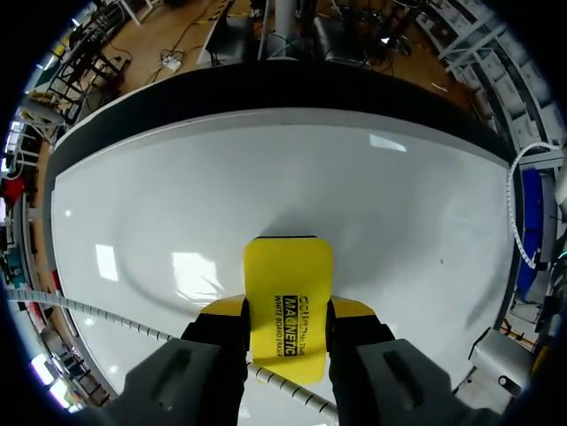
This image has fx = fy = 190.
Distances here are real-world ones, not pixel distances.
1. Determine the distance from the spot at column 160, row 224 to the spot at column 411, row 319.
Roughly 0.252 metres
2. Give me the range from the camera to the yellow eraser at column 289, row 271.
Roughly 0.091 metres
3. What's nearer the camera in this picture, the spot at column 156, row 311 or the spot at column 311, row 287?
The spot at column 311, row 287
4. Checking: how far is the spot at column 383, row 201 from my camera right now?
Roughly 0.136 metres
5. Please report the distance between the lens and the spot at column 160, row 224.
Roughly 0.128 metres
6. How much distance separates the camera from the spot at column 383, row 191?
Roughly 0.136 metres
